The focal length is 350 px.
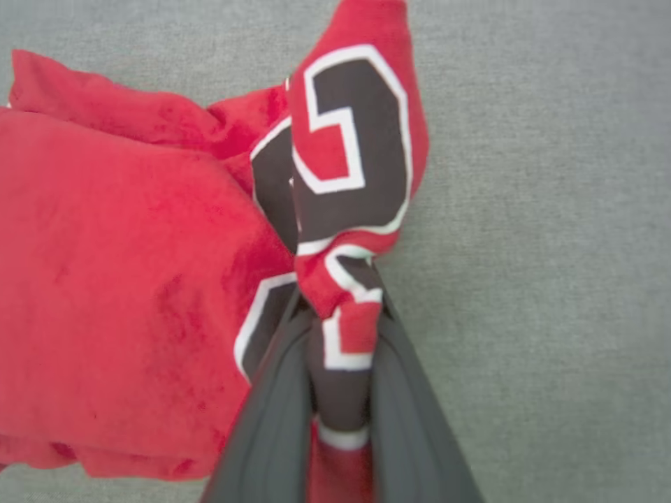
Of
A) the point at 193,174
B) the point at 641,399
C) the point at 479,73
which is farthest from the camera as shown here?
the point at 479,73

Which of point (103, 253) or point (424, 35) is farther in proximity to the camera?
point (424, 35)

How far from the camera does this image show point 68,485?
0.146 meters

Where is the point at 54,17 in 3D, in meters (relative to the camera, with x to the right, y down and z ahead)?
(-0.164, -0.137, 0.188)

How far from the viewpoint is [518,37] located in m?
0.168

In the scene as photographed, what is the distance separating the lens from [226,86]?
16.7 centimetres

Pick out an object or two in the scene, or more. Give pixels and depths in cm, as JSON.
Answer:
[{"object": "garment", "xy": [86, 279], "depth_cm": 11.0}]

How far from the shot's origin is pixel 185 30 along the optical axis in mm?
177

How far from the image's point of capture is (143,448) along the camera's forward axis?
0.109 meters

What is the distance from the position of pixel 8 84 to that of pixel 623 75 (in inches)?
12.67

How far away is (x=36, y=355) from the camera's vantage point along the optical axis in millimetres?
109

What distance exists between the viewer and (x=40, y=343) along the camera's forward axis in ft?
0.357

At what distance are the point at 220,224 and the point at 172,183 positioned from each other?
0.021 metres

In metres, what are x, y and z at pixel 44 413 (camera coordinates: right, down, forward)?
(-0.097, 0.054, 0.109)

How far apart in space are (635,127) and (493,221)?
0.282 feet

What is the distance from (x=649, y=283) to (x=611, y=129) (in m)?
0.072

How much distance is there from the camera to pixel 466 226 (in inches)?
5.84

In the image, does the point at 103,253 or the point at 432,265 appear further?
the point at 432,265
